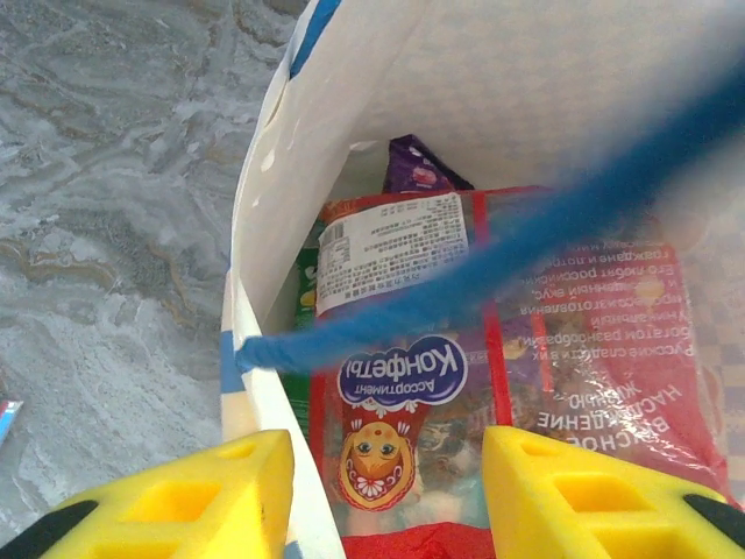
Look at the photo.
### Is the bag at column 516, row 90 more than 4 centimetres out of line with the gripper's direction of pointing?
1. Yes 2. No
1. Yes

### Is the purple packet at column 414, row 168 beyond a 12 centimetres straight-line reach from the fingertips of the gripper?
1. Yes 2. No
1. Yes

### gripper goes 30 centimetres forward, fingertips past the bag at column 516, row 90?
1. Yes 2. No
1. Yes

